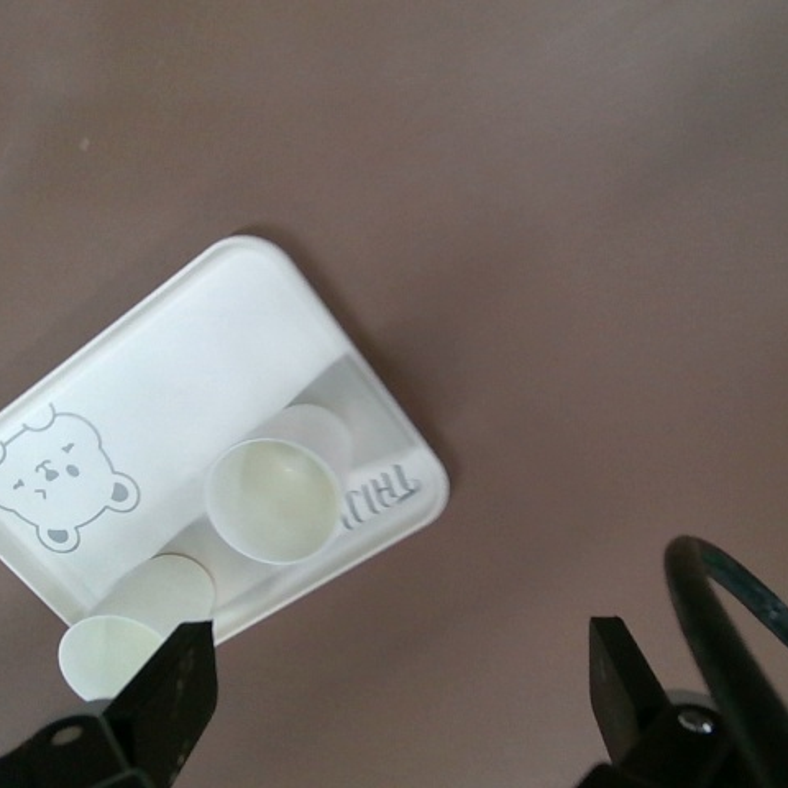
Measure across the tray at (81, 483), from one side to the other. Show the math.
True span ~ 22.1 cm
Edges: (88, 343), (284, 604)
Apparent span = sqrt((284 - 88)**2 + (604 - 343)**2) = 326 px
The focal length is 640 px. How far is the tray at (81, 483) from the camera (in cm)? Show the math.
Depth = focal length * true span / apparent span = 640 * 22.1 / 326 = 43.4 cm
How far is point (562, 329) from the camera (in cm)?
38.5
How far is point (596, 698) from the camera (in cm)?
14.1
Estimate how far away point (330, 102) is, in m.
0.350
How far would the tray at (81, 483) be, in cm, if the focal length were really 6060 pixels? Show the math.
Depth = focal length * true span / apparent span = 6060 * 22.1 / 326 = 410.8 cm
